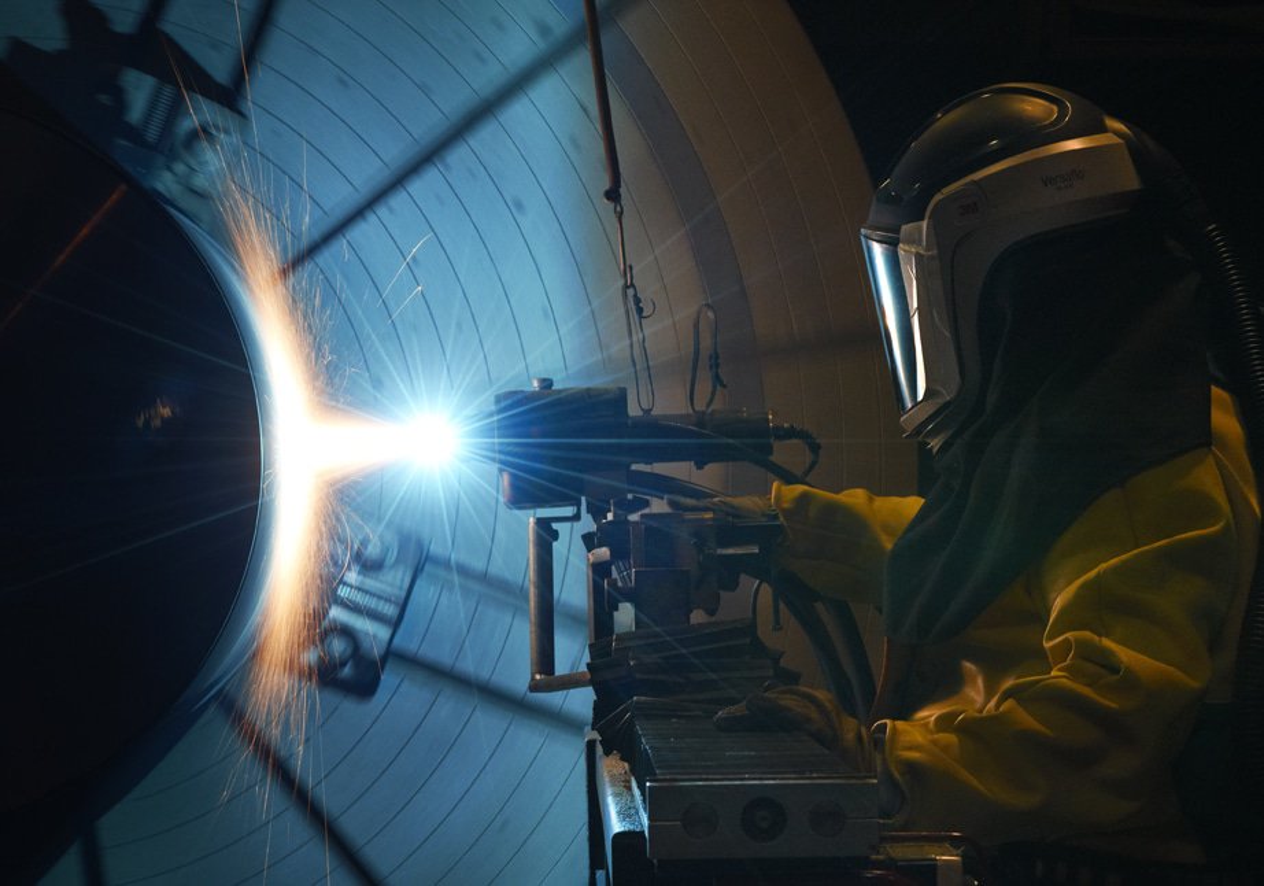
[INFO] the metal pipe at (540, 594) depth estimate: 1.97 m.
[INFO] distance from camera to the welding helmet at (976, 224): 1.58 m.
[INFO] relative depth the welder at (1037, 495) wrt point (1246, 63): -0.99 m.
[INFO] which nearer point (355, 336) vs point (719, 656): Point (719, 656).
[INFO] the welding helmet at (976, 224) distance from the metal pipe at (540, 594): 0.71 m.
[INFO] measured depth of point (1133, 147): 1.55 m.
